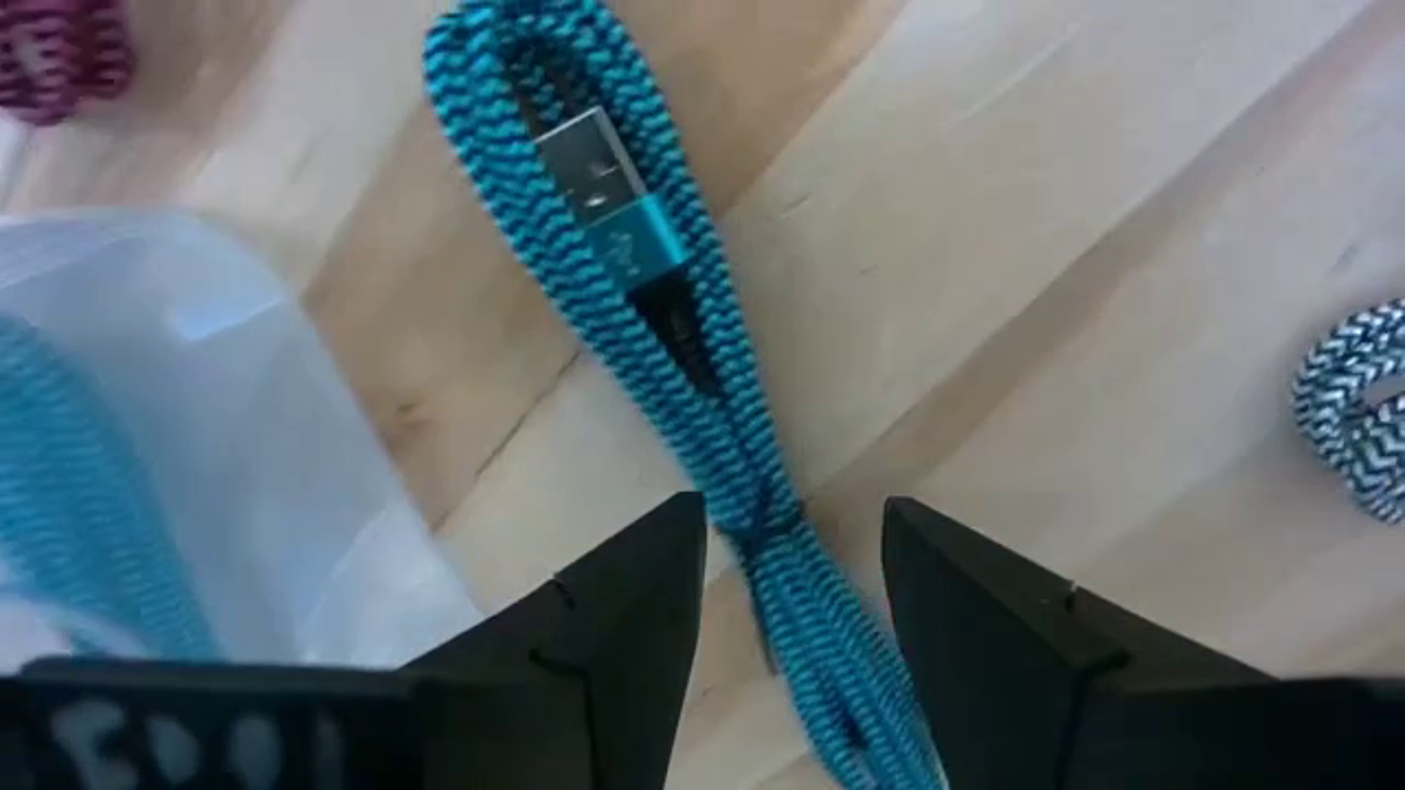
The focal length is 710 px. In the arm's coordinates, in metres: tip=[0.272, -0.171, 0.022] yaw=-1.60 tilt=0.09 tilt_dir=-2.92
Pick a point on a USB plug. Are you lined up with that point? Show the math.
USB plug: at (587, 170)
Spot straight below the gripper: (769, 496)
Offset right in the image ≈ -0.026 m
Offset up in the image ≈ 0.051 m
Image right, in the arm's axes = (cos(yaw), sin(yaw)) = (cos(-1.60), sin(-1.60)) = (-0.029, -1.000)
Image up, in the arm's axes = (-sin(yaw), cos(yaw)) = (1.000, -0.029)
Move = offset right · image right + offset up · image up = -0.026 · (-0.029, -1.000) + 0.051 · (1.000, -0.029) = (0.052, 0.025) m
New position = tip + move = (0.272, -0.171) + (0.052, 0.025) = (0.324, -0.146) m
Length of the move = √(0.052² + 0.025²) = 0.058 m
Lined up (within 0.02 m)? 0.058 ≥ 0.02, so no
